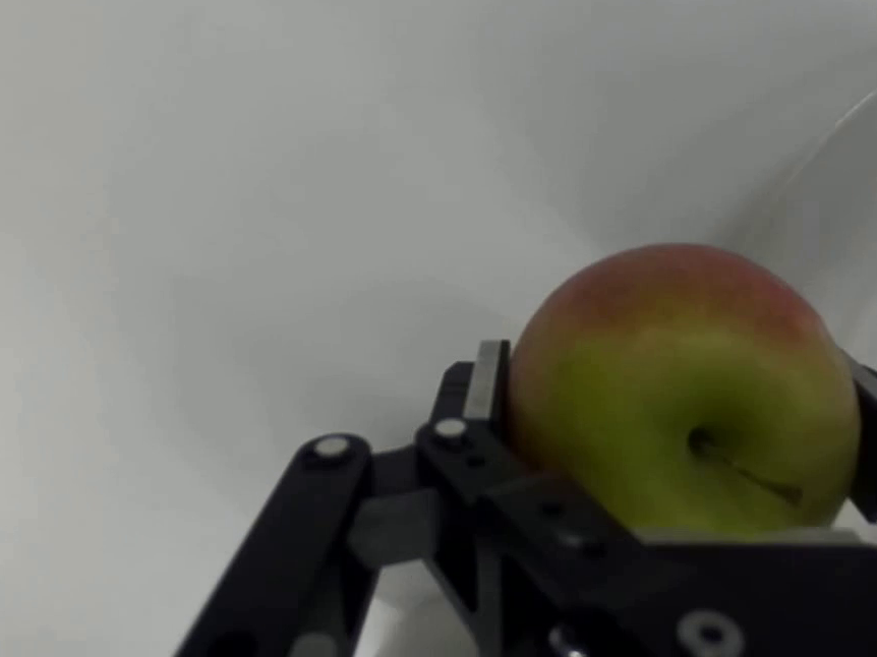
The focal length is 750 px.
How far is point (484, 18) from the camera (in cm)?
21.7
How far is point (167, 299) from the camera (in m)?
0.229
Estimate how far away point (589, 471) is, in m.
0.126
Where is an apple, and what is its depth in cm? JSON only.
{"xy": [668, 362], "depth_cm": 12.6}
